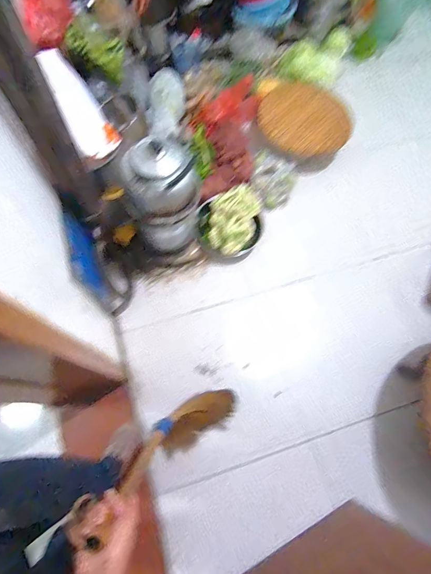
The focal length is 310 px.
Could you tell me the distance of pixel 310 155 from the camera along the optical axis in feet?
5.218

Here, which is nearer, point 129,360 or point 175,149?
point 175,149

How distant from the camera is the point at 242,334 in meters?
1.343

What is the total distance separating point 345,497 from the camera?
1108 millimetres

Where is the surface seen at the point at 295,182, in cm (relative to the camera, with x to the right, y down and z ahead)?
(40.3, -52.9, 159.4)

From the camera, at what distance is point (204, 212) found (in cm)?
147.9

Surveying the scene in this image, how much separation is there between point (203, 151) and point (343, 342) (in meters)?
1.161

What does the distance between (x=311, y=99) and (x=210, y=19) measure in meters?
0.785

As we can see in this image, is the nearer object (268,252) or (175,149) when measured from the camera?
(175,149)

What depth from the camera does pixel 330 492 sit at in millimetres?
1127

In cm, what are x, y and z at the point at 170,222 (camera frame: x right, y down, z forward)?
(-15.9, -22.6, 108.6)

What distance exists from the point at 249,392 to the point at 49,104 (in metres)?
1.189

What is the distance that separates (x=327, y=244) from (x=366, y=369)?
2.018 ft

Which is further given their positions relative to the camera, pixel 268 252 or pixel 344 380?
pixel 268 252

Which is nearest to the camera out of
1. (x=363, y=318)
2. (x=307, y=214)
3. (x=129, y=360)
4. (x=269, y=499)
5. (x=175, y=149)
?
(x=175, y=149)

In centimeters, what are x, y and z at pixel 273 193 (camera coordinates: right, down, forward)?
(28.2, -45.8, 153.7)

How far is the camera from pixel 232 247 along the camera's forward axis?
1.376 m

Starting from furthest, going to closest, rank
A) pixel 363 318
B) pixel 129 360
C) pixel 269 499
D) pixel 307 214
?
pixel 307 214 → pixel 363 318 → pixel 129 360 → pixel 269 499

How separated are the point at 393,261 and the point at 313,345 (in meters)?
0.588

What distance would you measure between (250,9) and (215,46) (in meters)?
0.261

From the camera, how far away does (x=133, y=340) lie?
4.370 feet

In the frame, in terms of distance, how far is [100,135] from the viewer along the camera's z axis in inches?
51.39

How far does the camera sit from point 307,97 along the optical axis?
1.665 m
